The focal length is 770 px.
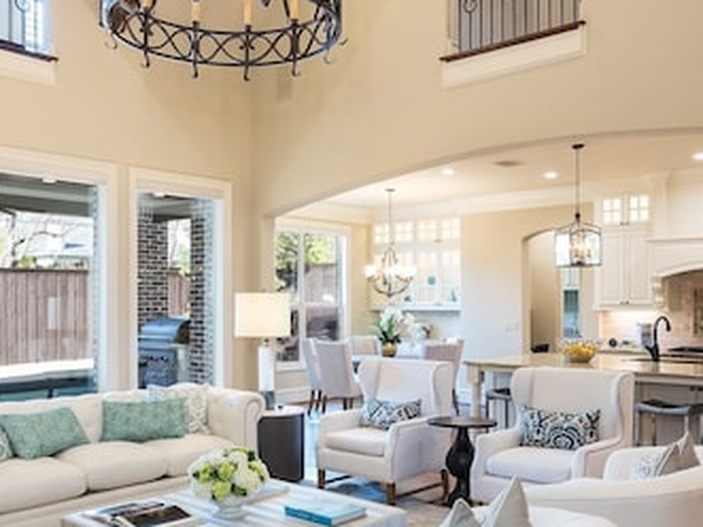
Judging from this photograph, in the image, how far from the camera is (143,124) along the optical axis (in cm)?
664

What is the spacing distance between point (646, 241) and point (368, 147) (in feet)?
13.1

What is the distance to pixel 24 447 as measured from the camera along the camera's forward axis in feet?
14.7

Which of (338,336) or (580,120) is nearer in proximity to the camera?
(580,120)

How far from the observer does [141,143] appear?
6632 mm

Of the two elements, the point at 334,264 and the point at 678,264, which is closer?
the point at 678,264

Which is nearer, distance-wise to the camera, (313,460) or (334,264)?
(313,460)

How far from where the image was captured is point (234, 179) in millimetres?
7392

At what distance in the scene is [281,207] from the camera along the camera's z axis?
7.35 meters

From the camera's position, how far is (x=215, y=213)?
24.1 feet

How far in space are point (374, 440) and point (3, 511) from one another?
236cm

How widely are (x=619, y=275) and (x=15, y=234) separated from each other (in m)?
6.57

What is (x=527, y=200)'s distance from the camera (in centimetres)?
1019

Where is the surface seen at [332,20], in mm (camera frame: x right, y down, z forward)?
(-83, -1057, 3364)

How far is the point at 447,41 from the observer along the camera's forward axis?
6034mm

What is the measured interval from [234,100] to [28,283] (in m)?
2.63

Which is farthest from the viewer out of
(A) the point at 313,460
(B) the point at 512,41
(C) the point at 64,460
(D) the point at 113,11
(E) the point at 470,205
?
(E) the point at 470,205

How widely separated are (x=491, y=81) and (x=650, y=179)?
3797 millimetres

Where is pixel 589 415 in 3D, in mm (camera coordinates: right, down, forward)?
(1497, 956, 4813)

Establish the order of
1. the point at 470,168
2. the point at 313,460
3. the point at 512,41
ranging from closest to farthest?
the point at 512,41 → the point at 313,460 → the point at 470,168

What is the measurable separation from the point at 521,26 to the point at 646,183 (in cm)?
262

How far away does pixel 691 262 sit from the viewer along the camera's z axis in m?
8.44

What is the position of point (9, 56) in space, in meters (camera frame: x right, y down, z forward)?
(-2.57, -1.55, 5.79)
